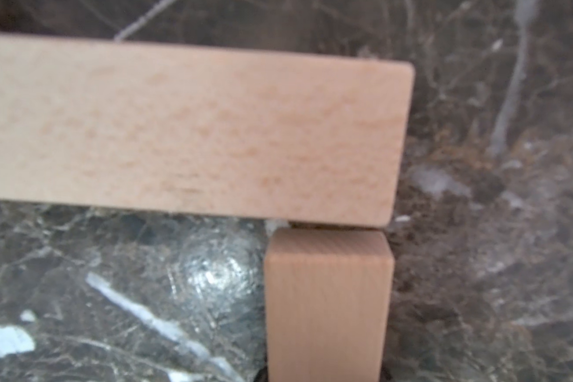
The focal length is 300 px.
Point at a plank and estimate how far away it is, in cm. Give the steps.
Position in the image: (137, 125)
Opposite edges: (149, 209), (161, 44)
Size in pixels = sqrt((161 - 149)^2 + (209 - 44)^2) = 165 px
Actual size ≈ 3.0 cm
Depth = focal length * actual size / size in pixels = 300 * 3.0 / 165 = 5.5 cm
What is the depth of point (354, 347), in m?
0.07
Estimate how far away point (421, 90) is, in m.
0.07
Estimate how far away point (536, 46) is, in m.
0.06
